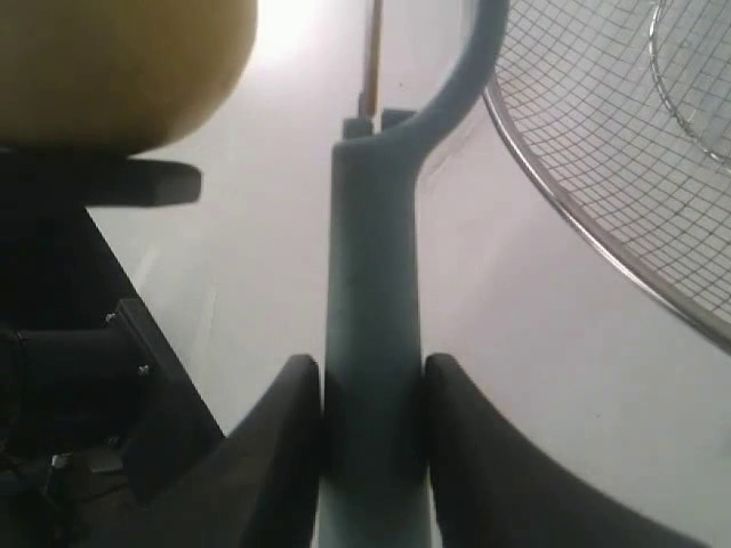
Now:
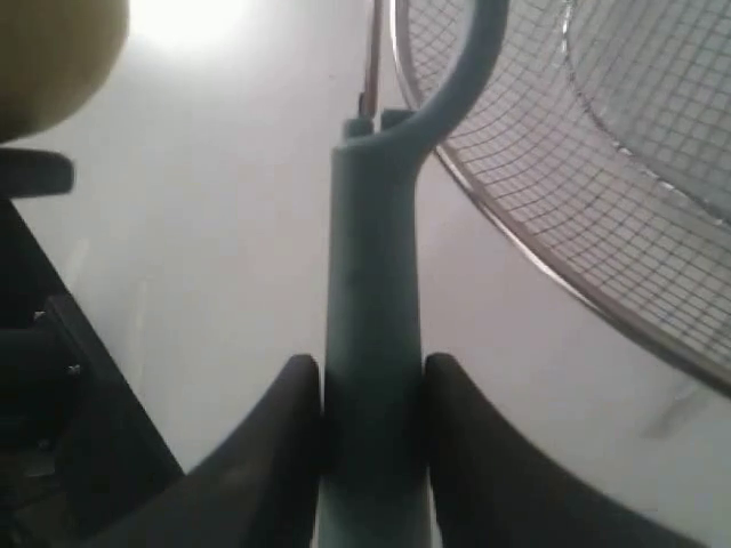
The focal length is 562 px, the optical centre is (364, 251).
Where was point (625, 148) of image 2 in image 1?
[714, 154]
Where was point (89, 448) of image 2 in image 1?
[155, 446]
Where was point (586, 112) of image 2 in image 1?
[673, 117]
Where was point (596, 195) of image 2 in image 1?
[685, 203]
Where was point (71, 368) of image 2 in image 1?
[140, 368]
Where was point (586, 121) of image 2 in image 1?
[673, 126]
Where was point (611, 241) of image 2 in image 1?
[702, 251]
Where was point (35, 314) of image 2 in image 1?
[107, 316]
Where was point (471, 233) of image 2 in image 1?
[546, 241]
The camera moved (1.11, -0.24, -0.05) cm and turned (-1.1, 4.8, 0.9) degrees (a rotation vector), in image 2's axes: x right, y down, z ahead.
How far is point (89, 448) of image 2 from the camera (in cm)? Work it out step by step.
In image 1: (155, 446)
Lens distortion: small
With the camera's turn undone = (155, 446) rotated by (1.1, -4.8, -0.9) degrees = (104, 444)
Parallax in x = 104 − 89 = 15 px
Pixels from centre = 104 − 364 = -260 px
Depth = (focal length × move right − pixels from centre × move ahead) ÷ parallax = (562 × 1.11 − (-260) × (-0.05)) ÷ 15 = (623.82 − 13) ÷ 15 = 610.82 ÷ 15 = 40.7 cm
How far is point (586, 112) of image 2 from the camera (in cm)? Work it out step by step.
In image 1: (673, 117)
Lens distortion: small
With the camera's turn undone = (673, 117) rotated by (1.1, -4.8, -0.9) degrees = (613, 107)
Parallax in x = 613 − 586 = 27 px
Pixels from centre = 613 − 364 = 249 px
Depth = (focal length × move right − pixels from centre × move ahead) ÷ parallax = (562 × 1.11 − 249 × (-0.05)) ÷ 27 = (623.82 − (-12.45)) ÷ 27 = 636.27 ÷ 27 = 23.6 cm
